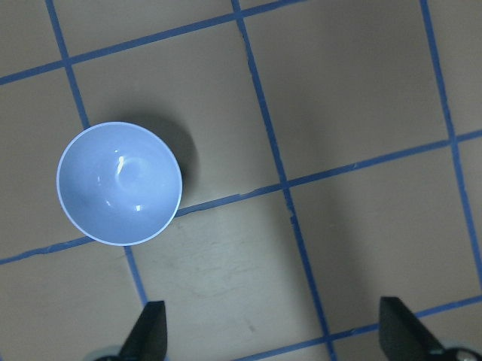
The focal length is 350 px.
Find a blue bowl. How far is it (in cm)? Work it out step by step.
Position in the image: (119, 180)
Edge pixels: (100, 240), (138, 126)
Apparent span = sqrt((138 - 100)^2 + (240 - 126)^2) = 120 px
Real span ≈ 14.9 cm
Depth = focal length * real span / apparent span = 350 * 14.9 / 120 = 43.5 cm
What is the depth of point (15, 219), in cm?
49.2
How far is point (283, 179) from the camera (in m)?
0.49
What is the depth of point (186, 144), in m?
0.48
